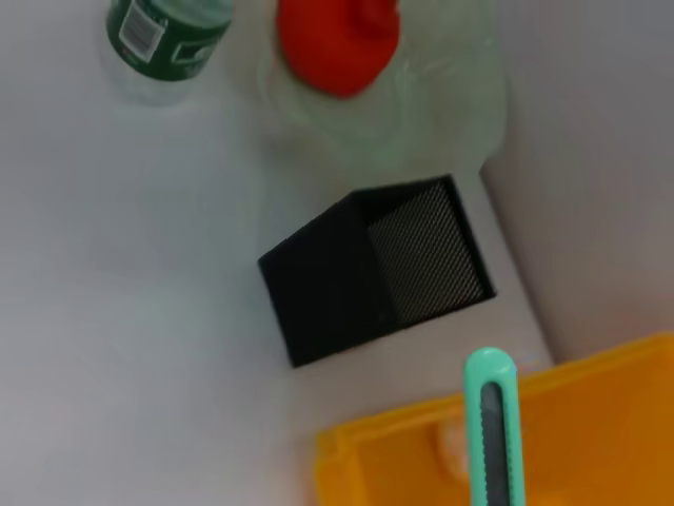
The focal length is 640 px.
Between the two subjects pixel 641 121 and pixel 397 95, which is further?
pixel 397 95

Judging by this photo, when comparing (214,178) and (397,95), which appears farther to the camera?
(397,95)

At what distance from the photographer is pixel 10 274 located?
318mm

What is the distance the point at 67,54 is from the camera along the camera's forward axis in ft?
1.214

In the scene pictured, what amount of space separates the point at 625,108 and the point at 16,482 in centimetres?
41.1

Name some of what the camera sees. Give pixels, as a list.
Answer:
- knife [492,421]

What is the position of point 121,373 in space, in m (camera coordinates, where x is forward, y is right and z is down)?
(0.332, -0.115, 0.062)

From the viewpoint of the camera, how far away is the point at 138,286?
350 millimetres

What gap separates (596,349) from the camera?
481 millimetres

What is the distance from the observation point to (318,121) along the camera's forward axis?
0.450 m

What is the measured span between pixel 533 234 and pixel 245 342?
0.252 metres

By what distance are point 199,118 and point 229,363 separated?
0.507ft

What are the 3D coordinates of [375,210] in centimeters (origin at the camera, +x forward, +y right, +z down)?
(35.5, 1.8, -2.5)

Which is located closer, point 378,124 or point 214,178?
point 214,178

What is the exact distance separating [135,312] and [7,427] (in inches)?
3.17

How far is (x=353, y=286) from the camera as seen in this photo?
0.320 m

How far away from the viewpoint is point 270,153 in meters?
0.423

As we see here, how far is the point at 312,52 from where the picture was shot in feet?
1.387
